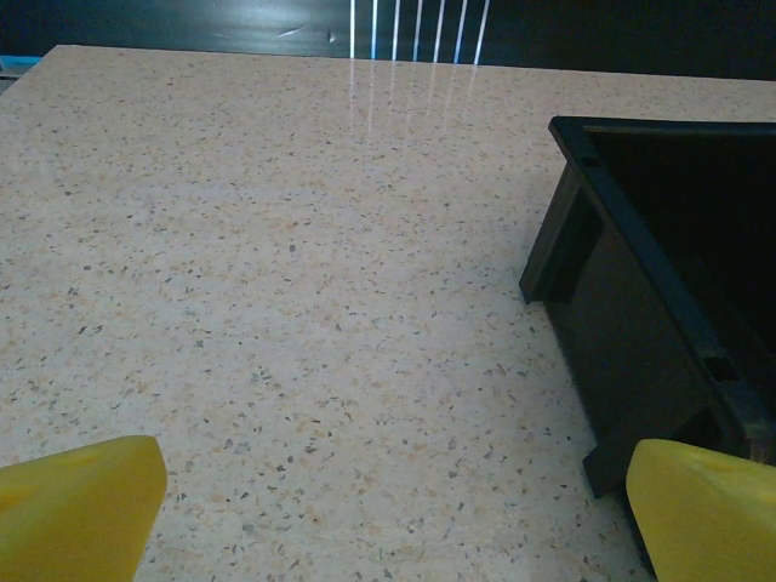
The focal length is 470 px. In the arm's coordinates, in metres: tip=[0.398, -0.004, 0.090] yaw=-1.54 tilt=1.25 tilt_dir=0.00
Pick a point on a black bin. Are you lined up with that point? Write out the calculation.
Black bin: at (661, 304)
Where the gripper would land if lowered straight down: (374, 570)
Error right in the image ≈ 0.074 m
Error up in the image ≈ 0.049 m
Image right, in the arm's axes = (cos(yaw), sin(yaw)) = (cos(-1.54), sin(-1.54)) = (0.031, -1.000)
Image up, in the arm's axes = (-sin(yaw), cos(yaw)) = (1.000, 0.031)
Move = error right × image right + error up × image up = 0.074 × (0.031, -1.000) + 0.049 × (1.000, 0.031) = (0.051, -0.072) m
Target = tip + move = (0.398, -0.004) + (0.051, -0.072) = (0.449, -0.076) m
Distance to move = √(0.051² + (-0.072)²) = 0.088 m
Lined up (within 0.02 m)? 0.088 ≥ 0.02, so no
